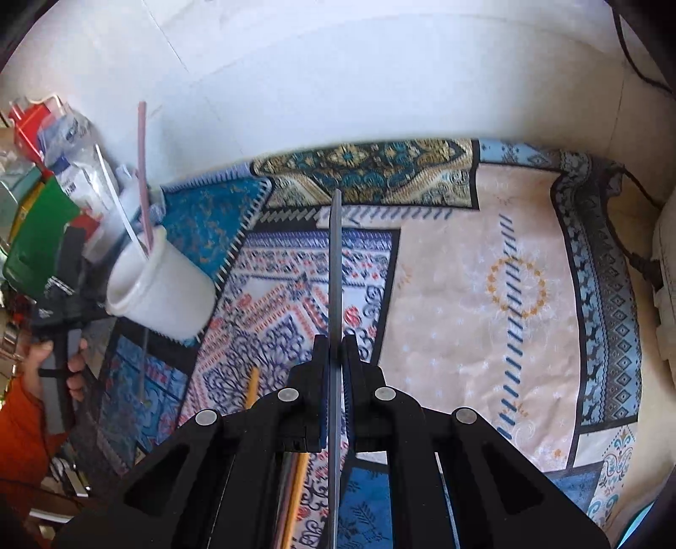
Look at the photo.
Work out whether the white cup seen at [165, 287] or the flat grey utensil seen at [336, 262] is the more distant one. The white cup
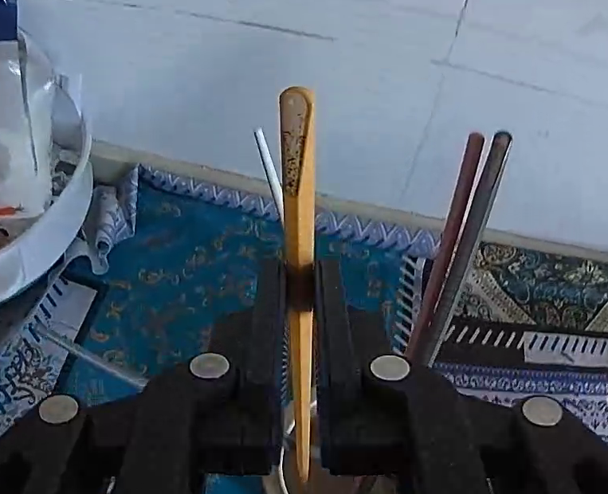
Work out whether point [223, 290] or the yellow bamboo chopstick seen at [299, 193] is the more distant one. Point [223, 290]
